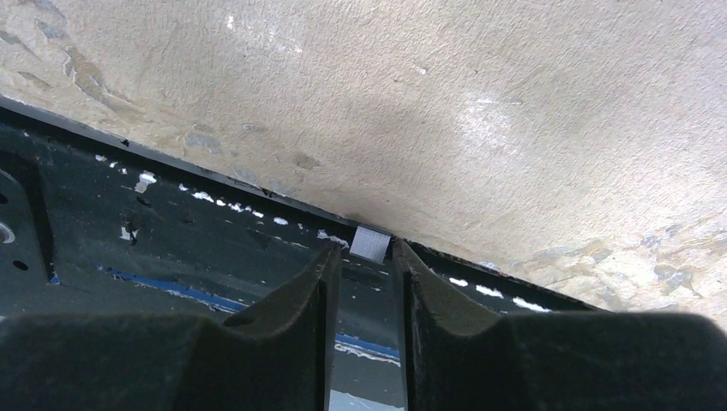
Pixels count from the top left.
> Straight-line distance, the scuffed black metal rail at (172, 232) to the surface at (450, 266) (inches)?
4.6
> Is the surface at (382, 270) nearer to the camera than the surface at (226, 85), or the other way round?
surface at (226, 85)
